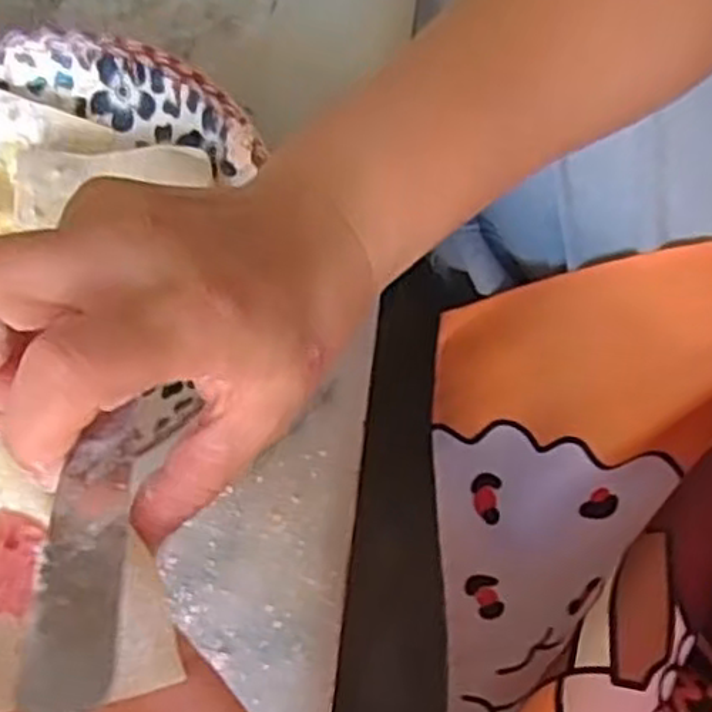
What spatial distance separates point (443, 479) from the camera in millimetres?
519

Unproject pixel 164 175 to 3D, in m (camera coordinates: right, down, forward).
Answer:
(-0.079, -0.071, 0.379)

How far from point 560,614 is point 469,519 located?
0.08 meters

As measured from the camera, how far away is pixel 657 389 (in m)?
0.45

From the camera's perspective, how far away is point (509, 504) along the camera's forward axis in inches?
19.84

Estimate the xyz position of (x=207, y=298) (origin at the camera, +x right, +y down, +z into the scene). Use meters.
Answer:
(-0.037, -0.013, 0.224)

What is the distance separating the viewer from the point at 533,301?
490mm

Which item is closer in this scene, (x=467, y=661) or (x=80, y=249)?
(x=80, y=249)

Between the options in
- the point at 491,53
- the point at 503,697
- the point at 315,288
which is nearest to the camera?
the point at 315,288

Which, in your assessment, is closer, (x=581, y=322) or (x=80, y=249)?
(x=80, y=249)

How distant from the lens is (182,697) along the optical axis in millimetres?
225

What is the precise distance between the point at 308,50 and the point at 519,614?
30.5 centimetres

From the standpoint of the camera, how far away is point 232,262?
0.780ft

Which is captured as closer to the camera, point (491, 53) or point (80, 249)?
point (80, 249)

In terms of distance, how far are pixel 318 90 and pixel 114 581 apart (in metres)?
0.30

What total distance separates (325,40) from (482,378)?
191 mm

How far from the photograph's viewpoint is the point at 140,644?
230 mm

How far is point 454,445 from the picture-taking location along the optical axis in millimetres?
519

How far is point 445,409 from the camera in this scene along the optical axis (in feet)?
1.72

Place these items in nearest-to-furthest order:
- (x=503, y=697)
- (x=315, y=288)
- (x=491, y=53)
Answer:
(x=315, y=288)
(x=491, y=53)
(x=503, y=697)

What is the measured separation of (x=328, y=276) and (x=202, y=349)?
5.7cm

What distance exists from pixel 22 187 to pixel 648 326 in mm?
296

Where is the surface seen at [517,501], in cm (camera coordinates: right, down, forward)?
(9.2, 8.5, 50.3)
